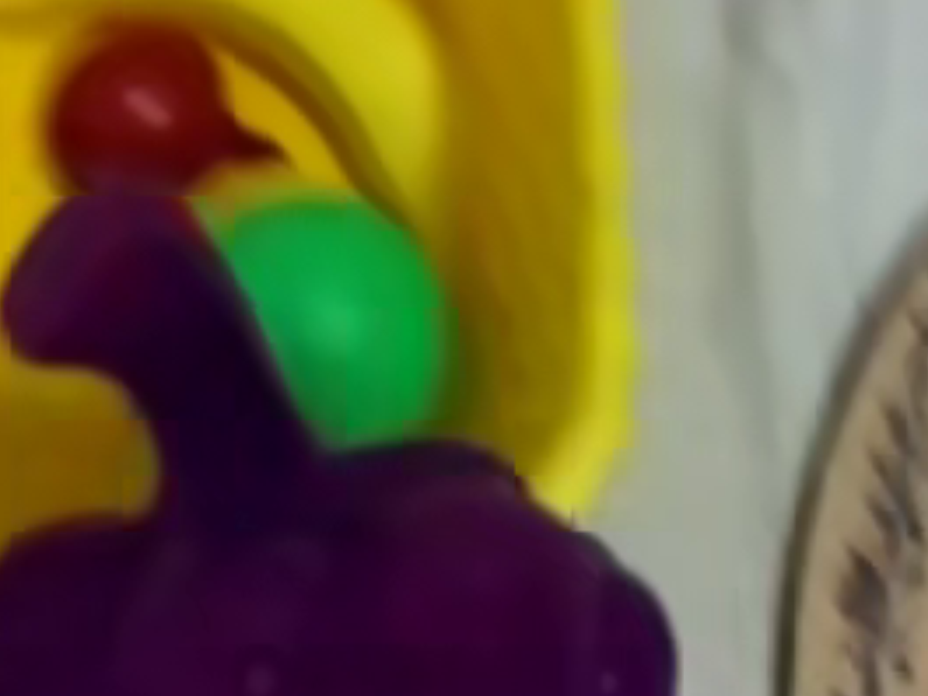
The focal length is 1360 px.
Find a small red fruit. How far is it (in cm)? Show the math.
Position in the image: (145, 96)
Edges: (60, 177), (219, 68)
Apparent size = sqrt((219 - 60)^2 + (177 - 68)^2) = 193 px
Actual size: about 5.3 cm
Depth = focal length * actual size / apparent size = 1360 * 5.3 / 193 = 37.3 cm
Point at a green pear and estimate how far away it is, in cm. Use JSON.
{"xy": [344, 309], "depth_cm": 32.3}
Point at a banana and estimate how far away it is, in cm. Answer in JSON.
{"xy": [292, 8], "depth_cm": 37.2}
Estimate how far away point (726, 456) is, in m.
0.372
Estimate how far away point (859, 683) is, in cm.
35.2
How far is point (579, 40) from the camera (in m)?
0.277
